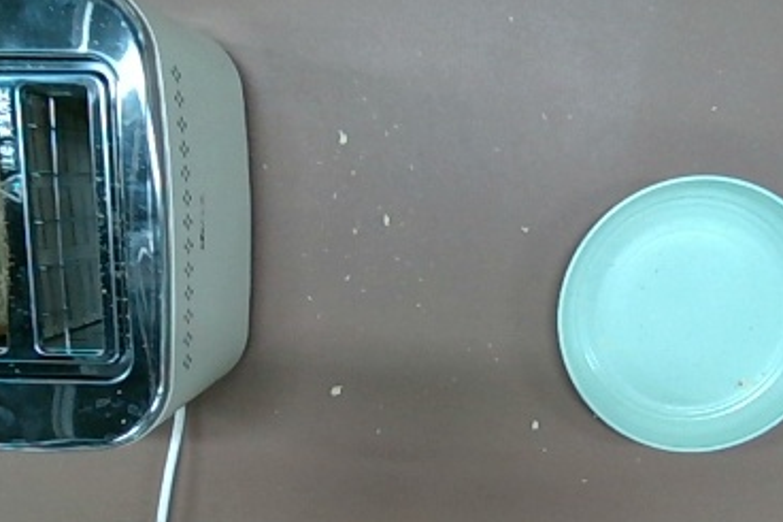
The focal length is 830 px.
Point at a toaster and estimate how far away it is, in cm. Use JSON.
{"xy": [109, 109], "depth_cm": 40.7}
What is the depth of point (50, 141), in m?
0.429
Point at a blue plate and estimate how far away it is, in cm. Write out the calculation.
Pixel: (696, 307)
Opposite edges: (697, 177), (697, 450)
Apparent span = 450 - 177 = 273 px
Actual span ≈ 19.6 cm
Distance from the camera = focal length × actual span / apparent span = 830 × 19.6 / 273 = 59.6 cm
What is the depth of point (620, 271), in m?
0.588
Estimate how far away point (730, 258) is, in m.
0.585
